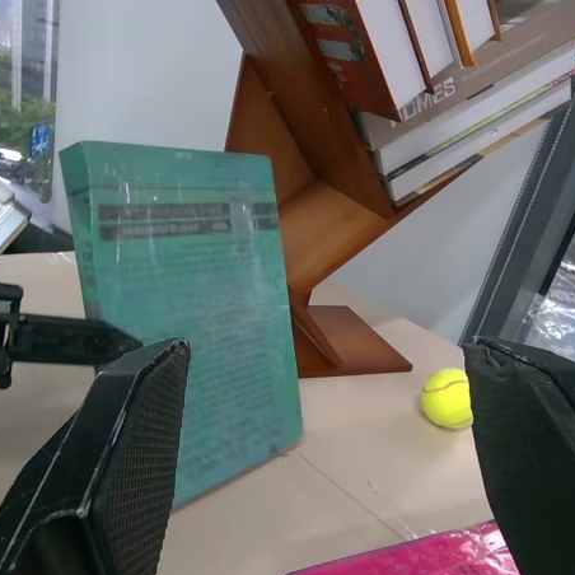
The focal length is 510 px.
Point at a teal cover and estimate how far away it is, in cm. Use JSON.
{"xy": [177, 234], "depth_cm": 35.0}
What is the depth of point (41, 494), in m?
0.060
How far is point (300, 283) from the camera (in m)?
0.494
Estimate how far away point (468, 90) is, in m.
0.408
